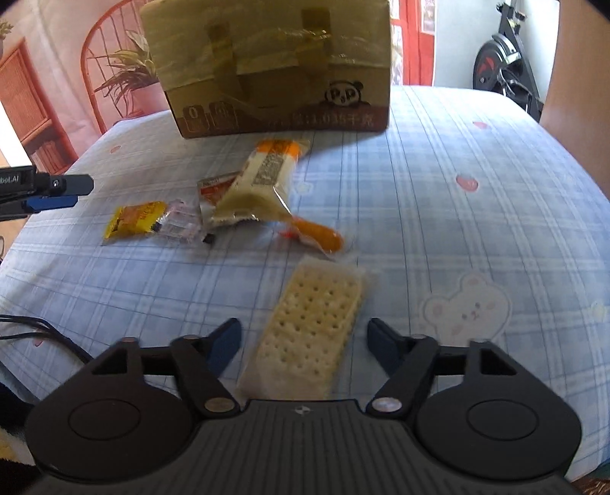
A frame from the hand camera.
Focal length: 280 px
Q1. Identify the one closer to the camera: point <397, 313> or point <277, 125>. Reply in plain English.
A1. Out of point <397, 313> and point <277, 125>, closest to the camera is point <397, 313>.

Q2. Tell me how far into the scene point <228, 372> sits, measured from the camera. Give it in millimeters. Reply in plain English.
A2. The camera is separated from point <228, 372> by 155mm.

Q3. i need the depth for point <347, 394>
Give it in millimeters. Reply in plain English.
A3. From the viewpoint of this photo, point <347, 394> is 138mm away.

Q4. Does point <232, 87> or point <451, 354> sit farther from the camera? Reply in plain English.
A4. Between point <232, 87> and point <451, 354>, the more distant from the lens is point <232, 87>.

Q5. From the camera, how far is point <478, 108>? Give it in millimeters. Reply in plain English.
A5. From the look of it, point <478, 108> is 344mm from the camera.

